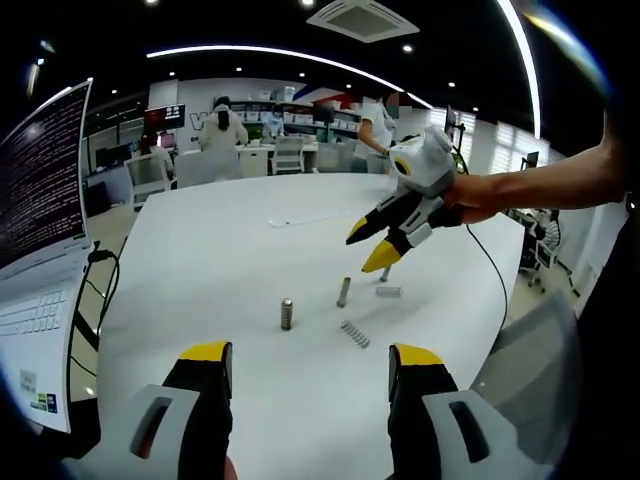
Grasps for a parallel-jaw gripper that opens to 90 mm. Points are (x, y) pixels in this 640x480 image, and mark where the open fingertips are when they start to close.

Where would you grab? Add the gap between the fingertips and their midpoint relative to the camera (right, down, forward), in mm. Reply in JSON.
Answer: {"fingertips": [[266, 317], [307, 315]], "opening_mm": 59, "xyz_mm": [-40, 94, 287]}

